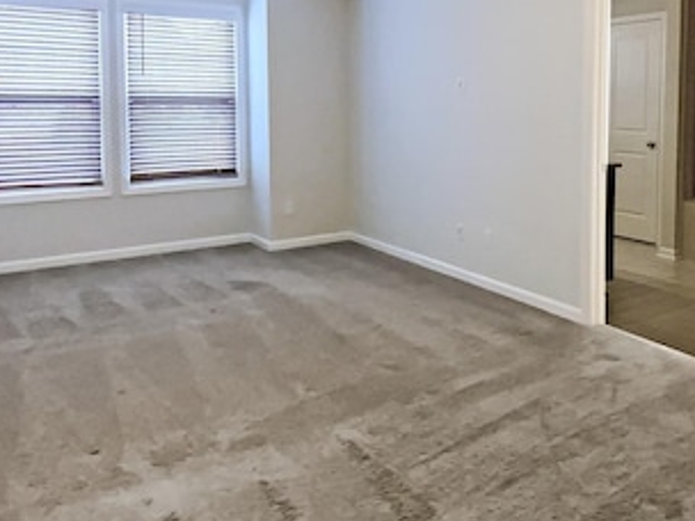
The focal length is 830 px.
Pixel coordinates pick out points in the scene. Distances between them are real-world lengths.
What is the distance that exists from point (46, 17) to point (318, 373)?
161 inches

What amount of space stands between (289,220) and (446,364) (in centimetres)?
347

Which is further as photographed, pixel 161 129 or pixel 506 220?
pixel 161 129

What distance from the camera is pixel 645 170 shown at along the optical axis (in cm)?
762

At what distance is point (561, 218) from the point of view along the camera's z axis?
16.4 feet

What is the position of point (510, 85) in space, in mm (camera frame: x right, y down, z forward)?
(1076, -1144, 5347)

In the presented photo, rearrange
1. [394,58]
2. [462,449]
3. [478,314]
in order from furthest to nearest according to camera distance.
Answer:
1. [394,58]
2. [478,314]
3. [462,449]

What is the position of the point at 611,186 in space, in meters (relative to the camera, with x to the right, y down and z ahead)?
(1.87, -0.53, 5.71)

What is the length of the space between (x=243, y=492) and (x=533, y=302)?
2.89m

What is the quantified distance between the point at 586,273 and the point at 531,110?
1.11 metres

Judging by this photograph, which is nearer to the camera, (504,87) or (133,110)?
(504,87)

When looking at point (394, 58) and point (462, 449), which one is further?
point (394, 58)

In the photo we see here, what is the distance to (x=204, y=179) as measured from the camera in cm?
749

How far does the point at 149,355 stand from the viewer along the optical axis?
4.52 metres

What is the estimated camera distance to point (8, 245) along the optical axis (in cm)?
667

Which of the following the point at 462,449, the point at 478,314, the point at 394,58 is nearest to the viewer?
the point at 462,449

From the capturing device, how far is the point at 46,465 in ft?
10.5

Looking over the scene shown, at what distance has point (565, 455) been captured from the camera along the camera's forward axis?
10.1 feet

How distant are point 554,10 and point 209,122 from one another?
3589 mm

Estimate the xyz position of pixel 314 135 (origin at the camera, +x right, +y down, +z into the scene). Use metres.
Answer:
(-0.28, -1.10, 7.42)

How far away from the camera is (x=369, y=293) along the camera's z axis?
5728mm

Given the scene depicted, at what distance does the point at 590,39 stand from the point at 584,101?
0.35 meters

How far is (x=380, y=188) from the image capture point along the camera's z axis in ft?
23.5
